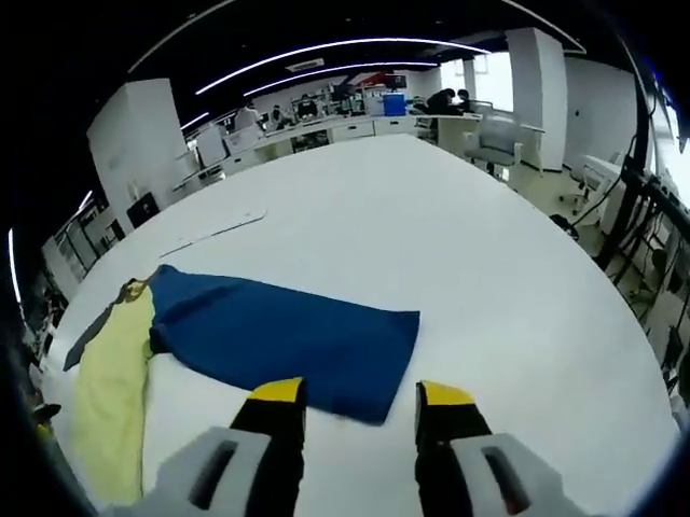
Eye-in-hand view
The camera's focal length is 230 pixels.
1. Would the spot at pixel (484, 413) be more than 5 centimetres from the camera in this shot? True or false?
true
